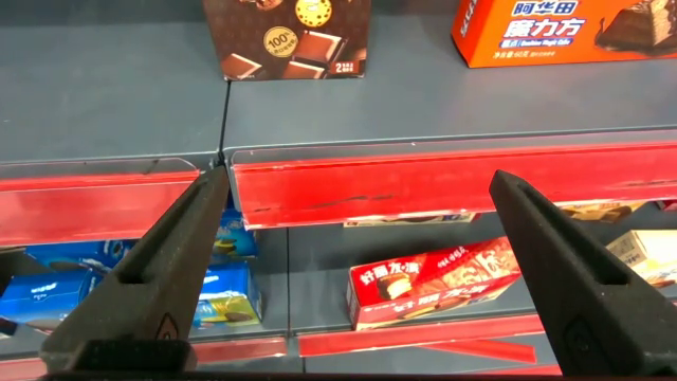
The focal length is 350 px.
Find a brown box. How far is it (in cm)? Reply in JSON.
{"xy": [282, 38], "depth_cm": 20.0}
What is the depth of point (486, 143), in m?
0.193
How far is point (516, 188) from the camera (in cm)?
11.0
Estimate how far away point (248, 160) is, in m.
0.187
